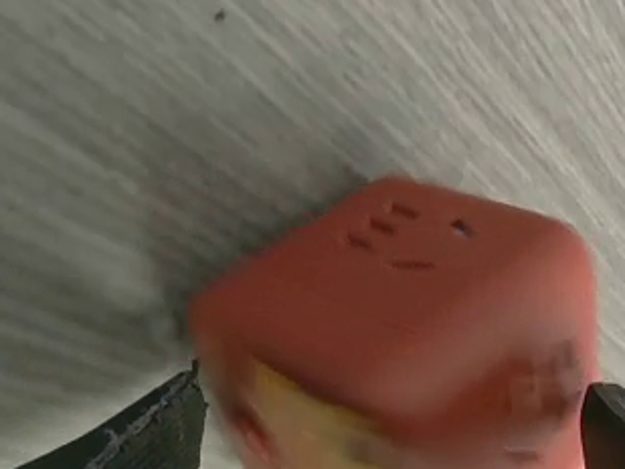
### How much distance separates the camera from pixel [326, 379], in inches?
4.9 in

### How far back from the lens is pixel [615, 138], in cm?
23.1 cm

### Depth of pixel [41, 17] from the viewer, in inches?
5.1 in

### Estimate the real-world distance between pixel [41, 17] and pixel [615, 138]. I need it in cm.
16.6 cm

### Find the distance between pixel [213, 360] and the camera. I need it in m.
0.153 m

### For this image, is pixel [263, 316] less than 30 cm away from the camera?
Yep

